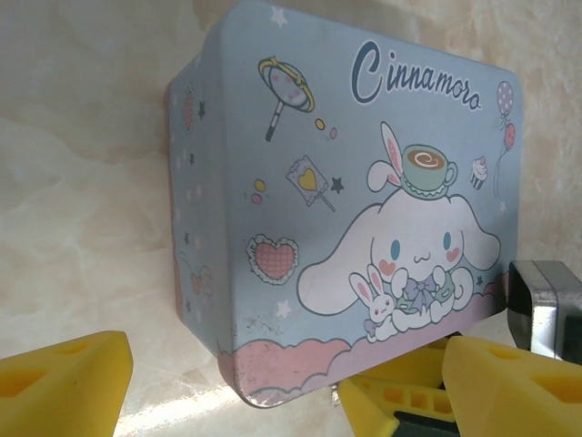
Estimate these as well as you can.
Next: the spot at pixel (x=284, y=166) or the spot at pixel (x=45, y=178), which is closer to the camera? the spot at pixel (x=284, y=166)
